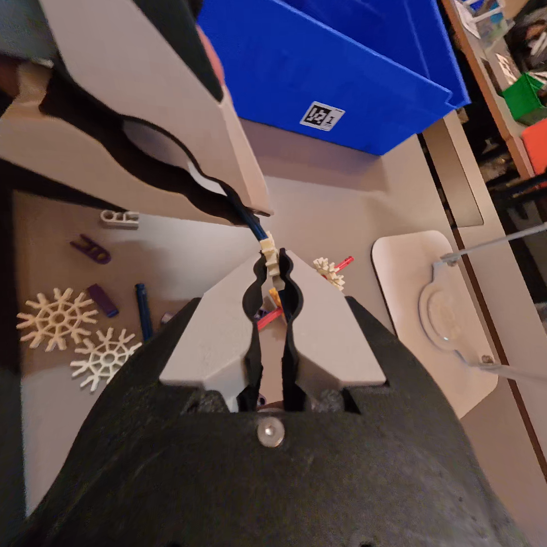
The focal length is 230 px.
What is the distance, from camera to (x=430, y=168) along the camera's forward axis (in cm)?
39.4

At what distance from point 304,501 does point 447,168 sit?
1.731 feet

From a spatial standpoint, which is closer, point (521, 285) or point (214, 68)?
point (214, 68)

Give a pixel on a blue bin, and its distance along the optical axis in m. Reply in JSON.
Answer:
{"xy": [325, 74], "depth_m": 0.201}

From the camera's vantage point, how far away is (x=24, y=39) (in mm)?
67

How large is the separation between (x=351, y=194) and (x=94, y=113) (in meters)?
0.266

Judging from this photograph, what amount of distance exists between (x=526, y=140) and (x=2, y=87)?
1.877 meters

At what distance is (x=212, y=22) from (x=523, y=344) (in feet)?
1.859

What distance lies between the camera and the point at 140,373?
0.065 m

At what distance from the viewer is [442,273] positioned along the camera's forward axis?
12.35 inches

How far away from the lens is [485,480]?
46 mm

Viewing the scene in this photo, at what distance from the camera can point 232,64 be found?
186mm

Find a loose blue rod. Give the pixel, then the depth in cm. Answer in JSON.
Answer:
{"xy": [143, 308], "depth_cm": 16.1}

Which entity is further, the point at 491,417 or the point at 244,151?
the point at 491,417

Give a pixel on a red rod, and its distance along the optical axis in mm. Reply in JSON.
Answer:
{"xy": [345, 263], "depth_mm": 225}

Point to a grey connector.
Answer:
(118, 216)

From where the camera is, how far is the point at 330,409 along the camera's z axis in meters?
0.056

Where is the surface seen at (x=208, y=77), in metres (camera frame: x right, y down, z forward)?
(-0.019, -0.058, 0.068)

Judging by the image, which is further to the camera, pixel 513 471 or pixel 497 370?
pixel 513 471

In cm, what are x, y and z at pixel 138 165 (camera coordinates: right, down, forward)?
(-5.4, -4.3, 9.1)

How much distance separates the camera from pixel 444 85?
0.262 metres
